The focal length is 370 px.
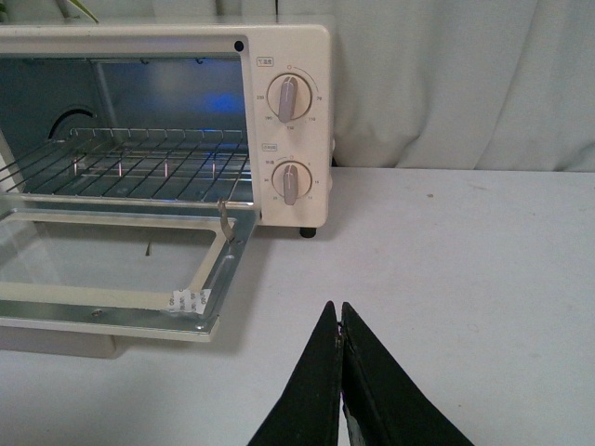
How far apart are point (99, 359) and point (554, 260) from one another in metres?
0.418

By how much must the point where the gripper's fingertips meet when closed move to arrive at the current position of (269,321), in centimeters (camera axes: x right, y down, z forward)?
(-3.1, 5.4, 19.8)

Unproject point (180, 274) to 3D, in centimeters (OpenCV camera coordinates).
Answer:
(-11.0, 4.4, 34.7)

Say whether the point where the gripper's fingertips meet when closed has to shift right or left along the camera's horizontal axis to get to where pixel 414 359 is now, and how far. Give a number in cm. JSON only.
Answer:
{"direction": "right", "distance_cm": 7.7}

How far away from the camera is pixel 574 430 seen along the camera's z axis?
0.735ft

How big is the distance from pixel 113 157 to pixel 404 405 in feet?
1.711

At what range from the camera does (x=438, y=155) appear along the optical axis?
0.540 meters

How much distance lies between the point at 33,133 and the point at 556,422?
54.9 cm

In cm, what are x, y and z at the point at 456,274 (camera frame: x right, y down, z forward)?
(15.0, 4.5, 34.9)

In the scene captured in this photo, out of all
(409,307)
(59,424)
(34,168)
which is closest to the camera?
(59,424)

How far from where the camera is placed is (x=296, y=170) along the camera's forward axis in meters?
0.327

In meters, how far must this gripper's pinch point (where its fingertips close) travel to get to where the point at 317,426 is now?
0.042

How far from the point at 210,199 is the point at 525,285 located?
330mm

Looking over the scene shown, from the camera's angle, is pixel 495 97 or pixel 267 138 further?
pixel 495 97

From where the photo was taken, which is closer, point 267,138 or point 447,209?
point 267,138

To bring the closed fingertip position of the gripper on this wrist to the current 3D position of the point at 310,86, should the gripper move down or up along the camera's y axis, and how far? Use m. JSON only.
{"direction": "up", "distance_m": 0.134}

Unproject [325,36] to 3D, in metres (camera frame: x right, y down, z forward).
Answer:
(0.021, -0.143, 0.276)

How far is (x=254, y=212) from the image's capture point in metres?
0.361

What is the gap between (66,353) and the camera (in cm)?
27.0

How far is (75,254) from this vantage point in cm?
37.4

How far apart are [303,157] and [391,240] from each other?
5.59 inches

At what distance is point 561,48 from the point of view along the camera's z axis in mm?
443

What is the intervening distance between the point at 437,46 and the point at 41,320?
49.3 centimetres

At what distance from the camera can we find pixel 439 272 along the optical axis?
352mm

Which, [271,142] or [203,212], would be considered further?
[203,212]

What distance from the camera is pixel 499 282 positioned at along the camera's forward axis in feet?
1.112

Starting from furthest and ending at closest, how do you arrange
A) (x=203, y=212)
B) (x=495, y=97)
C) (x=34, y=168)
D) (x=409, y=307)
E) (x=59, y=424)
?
1. (x=495, y=97)
2. (x=34, y=168)
3. (x=203, y=212)
4. (x=409, y=307)
5. (x=59, y=424)
